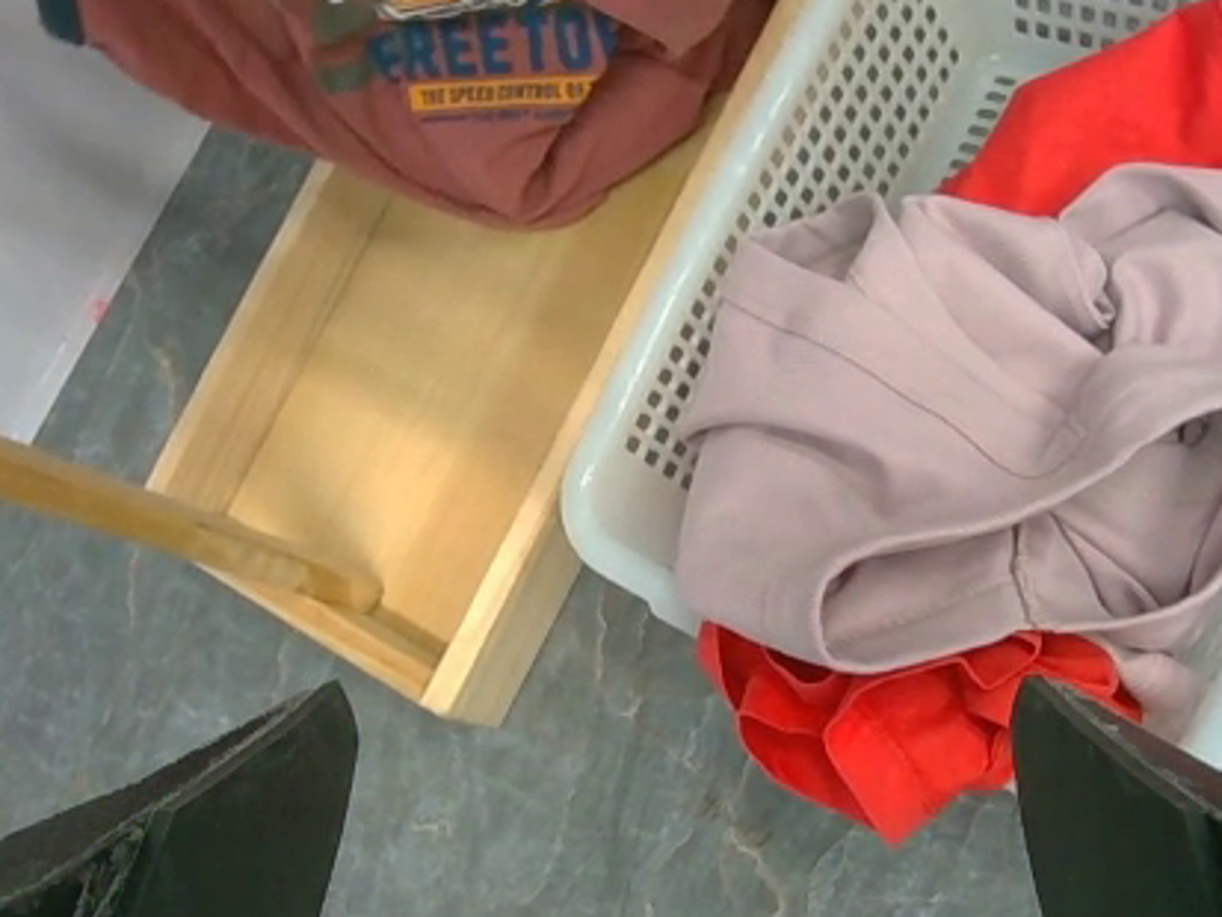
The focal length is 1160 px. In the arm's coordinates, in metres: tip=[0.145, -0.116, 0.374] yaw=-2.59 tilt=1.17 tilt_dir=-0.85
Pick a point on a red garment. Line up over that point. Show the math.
Red garment: pixel (883, 749)
Where the gripper would land: (1010, 816)
Error right in the image ~ -0.024 m
Error up in the image ~ 0.017 m
Image right, in the arm's axes = (cos(yaw), sin(yaw)) = (cos(-2.59), sin(-2.59)) = (-0.852, -0.524)
Image up, in the arm's axes = (-sin(yaw), cos(yaw)) = (0.524, -0.852)
Move = error right * image right + error up * image up = -0.024 * (-0.852, -0.524) + 0.017 * (0.524, -0.852) = (0.029, -0.002) m
Target = tip + move = (0.145, -0.116) + (0.029, -0.002) = (0.174, -0.118) m
Distance to move = sqrt(0.029**2 + (-0.002)**2) = 0.029 m
Lined up to begin with (within 0.02 m)? 0.029 >= 0.02, so no
